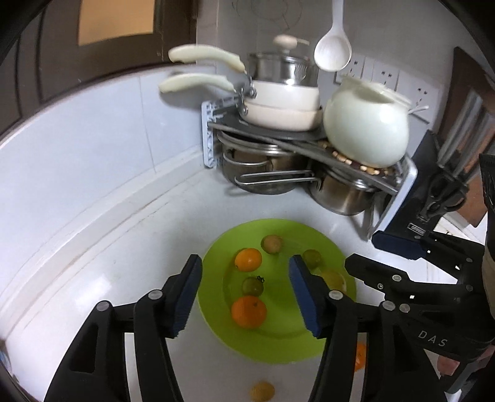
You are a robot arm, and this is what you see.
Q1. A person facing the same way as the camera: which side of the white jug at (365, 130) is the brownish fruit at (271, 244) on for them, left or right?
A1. left

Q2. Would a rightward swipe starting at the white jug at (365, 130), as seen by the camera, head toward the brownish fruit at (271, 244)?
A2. no

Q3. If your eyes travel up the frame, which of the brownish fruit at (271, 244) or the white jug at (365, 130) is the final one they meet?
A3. the white jug

